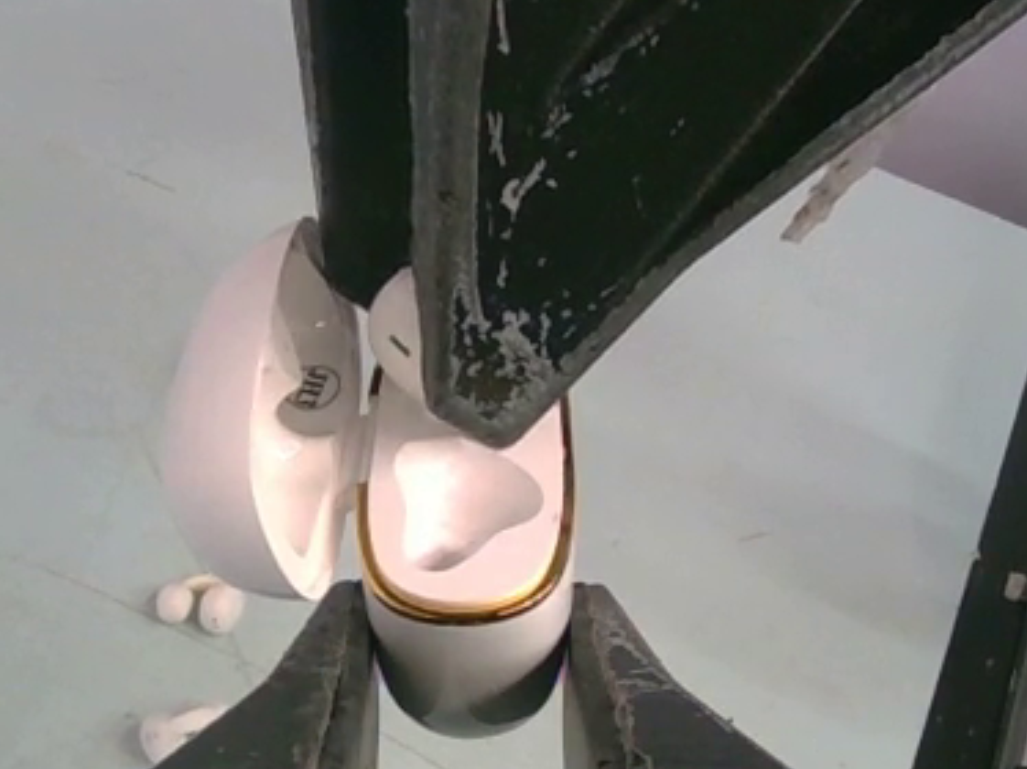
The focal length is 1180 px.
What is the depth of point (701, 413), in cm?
48.7
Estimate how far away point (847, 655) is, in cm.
41.8
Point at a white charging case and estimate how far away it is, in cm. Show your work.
Location: (295, 438)
Edge pixels: (187, 349), (567, 616)
Span in pixels = √((567 − 187)² + (616 − 349)²) = 464 px
Real span ≈ 4.6 cm
Distance = focal length × real span / span in pixels = 1180 × 4.6 / 464 = 11.7 cm
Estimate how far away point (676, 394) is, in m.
0.493
